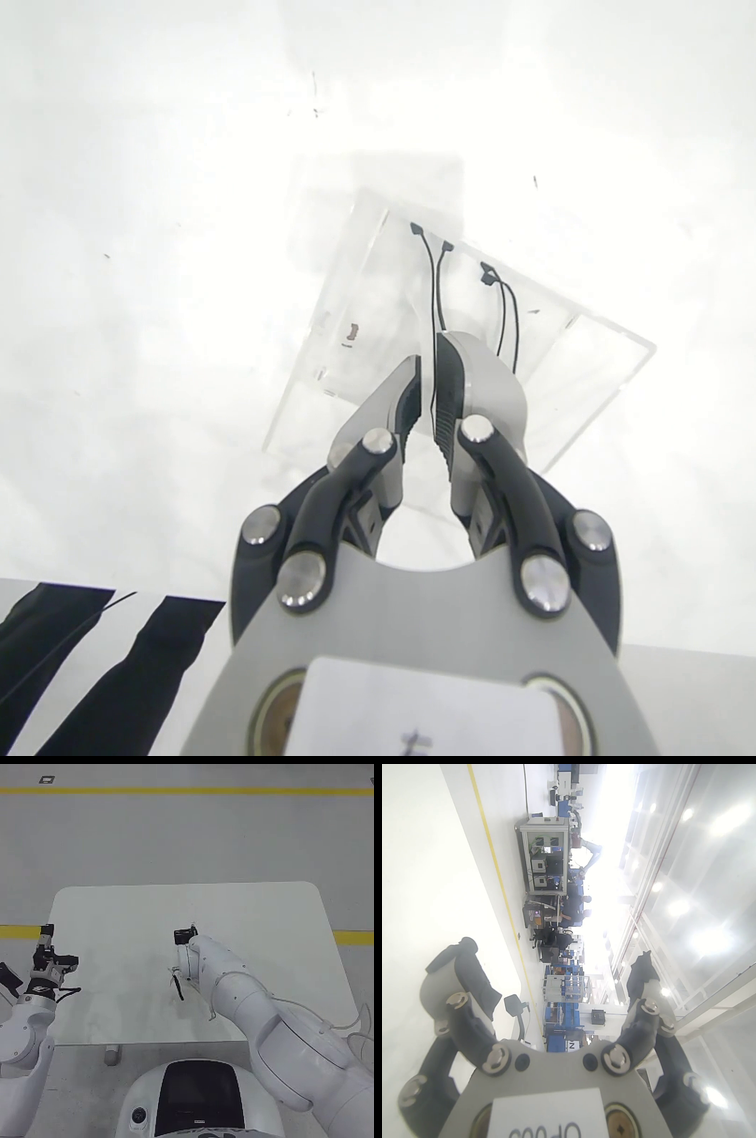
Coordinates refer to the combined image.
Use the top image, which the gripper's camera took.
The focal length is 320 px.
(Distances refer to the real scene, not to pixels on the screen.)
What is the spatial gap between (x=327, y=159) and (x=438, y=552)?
209 millimetres

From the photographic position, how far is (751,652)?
0.20 m

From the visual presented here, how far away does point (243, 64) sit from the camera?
101 millimetres

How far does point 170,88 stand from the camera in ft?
0.35

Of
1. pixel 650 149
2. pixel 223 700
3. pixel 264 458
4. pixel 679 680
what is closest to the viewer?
pixel 223 700

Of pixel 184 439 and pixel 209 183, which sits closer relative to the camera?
pixel 209 183

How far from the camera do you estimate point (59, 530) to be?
0.23m

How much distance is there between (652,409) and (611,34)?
0.461 ft

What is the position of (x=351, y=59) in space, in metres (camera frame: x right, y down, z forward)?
(-0.008, -0.099, 0.094)

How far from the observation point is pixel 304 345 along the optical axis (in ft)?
0.48

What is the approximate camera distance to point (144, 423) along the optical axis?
18.1cm

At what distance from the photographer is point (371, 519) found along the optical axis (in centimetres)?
8.4

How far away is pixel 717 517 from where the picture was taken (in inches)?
6.03

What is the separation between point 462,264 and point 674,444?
0.14 m

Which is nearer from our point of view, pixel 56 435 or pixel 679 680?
pixel 56 435

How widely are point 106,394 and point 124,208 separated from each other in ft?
0.30

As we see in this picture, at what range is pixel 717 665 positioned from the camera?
3.691 feet

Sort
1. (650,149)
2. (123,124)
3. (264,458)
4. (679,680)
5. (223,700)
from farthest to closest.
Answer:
(679,680) → (264,458) → (123,124) → (650,149) → (223,700)

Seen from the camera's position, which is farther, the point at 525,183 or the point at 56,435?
the point at 56,435

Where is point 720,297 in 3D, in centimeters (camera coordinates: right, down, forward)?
(13.4, -3.1, 10.3)

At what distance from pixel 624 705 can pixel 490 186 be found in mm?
128

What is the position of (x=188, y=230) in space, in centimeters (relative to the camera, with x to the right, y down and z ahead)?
(-7.0, -5.7, 13.0)

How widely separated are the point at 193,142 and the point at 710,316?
0.20m
